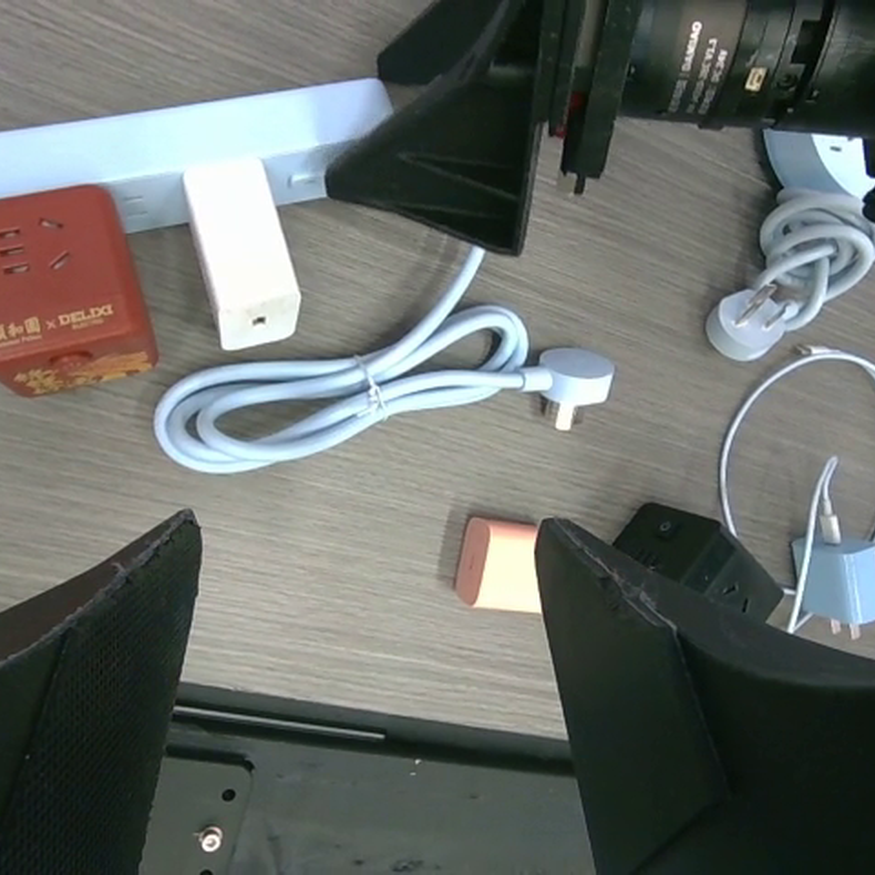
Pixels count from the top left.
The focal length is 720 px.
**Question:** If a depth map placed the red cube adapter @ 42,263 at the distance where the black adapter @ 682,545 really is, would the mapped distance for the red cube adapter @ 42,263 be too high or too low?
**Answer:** too high

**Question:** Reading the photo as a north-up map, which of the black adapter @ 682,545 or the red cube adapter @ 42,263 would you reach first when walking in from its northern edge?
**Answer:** the red cube adapter

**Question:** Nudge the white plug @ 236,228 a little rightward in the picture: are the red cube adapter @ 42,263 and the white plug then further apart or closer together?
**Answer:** further apart

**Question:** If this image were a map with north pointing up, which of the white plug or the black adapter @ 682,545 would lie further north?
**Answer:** the white plug

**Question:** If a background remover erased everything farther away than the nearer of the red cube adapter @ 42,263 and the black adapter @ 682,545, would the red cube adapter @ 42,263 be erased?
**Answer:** no

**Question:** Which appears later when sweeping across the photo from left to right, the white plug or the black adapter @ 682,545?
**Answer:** the black adapter

